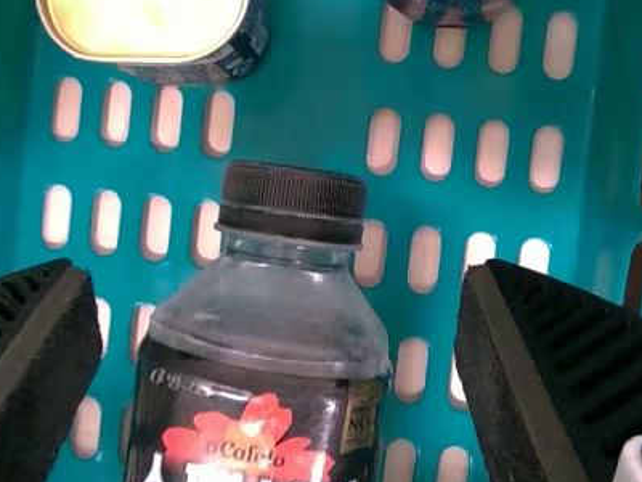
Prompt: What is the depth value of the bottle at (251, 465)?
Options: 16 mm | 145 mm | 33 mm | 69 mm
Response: 145 mm

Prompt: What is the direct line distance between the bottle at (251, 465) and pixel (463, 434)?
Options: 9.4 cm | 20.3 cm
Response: 9.4 cm

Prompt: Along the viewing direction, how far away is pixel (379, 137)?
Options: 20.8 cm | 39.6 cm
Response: 20.8 cm

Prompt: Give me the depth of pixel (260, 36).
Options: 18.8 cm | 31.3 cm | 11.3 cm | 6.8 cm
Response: 18.8 cm

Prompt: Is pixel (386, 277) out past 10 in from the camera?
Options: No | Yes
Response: No

